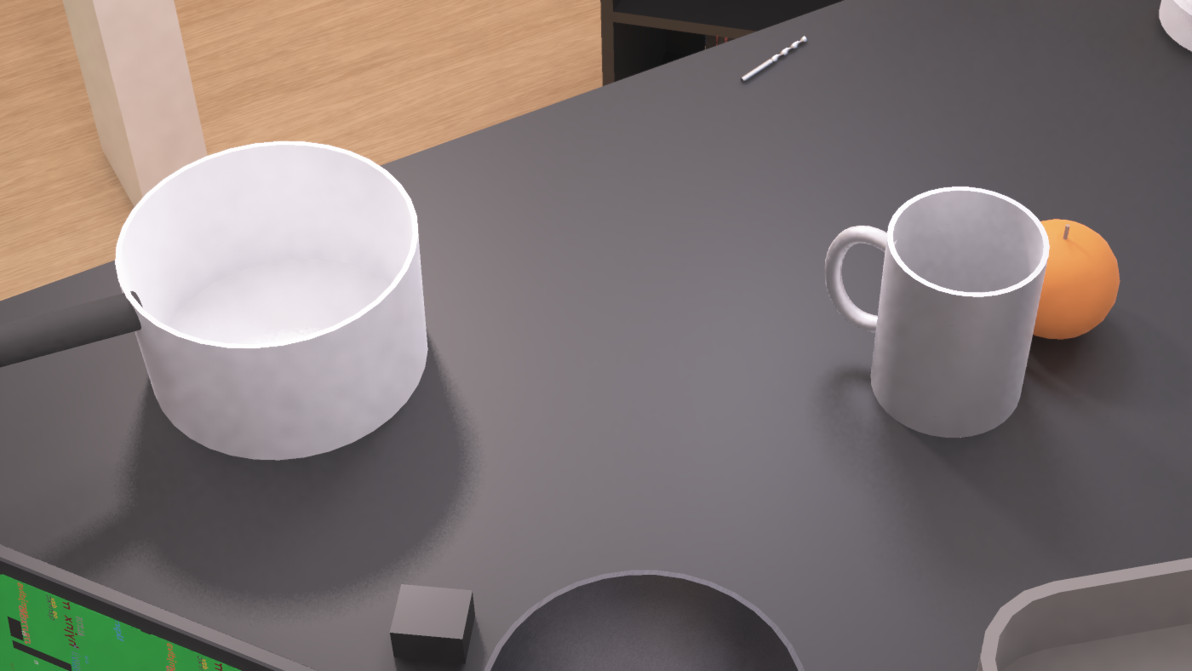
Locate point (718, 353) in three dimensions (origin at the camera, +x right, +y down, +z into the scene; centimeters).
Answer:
(7.3, 1.1, 115.9)

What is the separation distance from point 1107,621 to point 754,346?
27.3cm

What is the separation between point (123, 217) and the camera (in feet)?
8.729

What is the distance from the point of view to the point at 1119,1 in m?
1.391

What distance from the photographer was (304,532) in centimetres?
107.2

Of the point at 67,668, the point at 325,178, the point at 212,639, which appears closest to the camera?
the point at 212,639

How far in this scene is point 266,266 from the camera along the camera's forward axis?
121.4 cm

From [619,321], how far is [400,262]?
0.137 meters

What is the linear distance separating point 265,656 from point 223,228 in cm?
45.4

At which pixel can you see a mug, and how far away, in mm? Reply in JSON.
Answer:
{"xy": [941, 332], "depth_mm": 1052}

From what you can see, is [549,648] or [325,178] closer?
[549,648]

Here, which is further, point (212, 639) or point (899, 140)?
point (899, 140)

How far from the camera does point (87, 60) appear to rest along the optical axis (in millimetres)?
2565

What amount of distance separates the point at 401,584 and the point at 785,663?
207 mm

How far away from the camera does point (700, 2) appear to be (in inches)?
97.00

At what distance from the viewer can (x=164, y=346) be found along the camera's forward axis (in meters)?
1.063

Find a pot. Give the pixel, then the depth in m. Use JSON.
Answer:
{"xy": [260, 283], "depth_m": 1.204}

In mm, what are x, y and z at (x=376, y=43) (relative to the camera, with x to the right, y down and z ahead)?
(-329, -438, 2919)

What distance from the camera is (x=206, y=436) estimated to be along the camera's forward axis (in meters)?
1.108
